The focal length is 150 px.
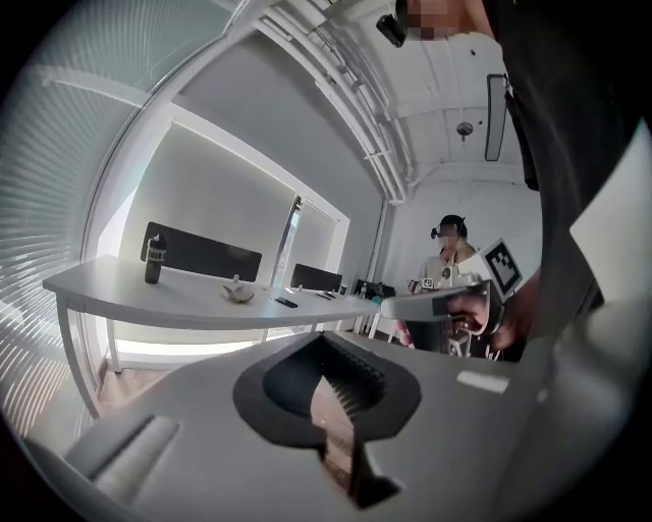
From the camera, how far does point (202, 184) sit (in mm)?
888

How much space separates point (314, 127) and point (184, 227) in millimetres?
1694

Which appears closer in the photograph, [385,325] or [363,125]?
[363,125]

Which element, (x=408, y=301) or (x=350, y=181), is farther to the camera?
(x=350, y=181)

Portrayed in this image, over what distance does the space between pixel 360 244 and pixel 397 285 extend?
51.11 inches

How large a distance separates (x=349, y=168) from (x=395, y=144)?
1.359 meters

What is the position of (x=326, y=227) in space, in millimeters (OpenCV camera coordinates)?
(39, -425, 2106)

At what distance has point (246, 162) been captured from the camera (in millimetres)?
1123

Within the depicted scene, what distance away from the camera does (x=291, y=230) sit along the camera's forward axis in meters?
1.654

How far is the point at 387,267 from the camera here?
317.4cm

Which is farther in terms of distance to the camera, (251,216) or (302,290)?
(302,290)

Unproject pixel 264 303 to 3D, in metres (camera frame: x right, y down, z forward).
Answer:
(-0.324, 0.246, 0.793)

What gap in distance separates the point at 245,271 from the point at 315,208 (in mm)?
1192

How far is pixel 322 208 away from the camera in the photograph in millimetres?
1954

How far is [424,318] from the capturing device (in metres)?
0.132

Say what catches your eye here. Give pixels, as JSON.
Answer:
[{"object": "case", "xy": [239, 295]}]

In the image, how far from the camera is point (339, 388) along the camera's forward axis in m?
0.084

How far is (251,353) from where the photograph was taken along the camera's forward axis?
7.3 cm
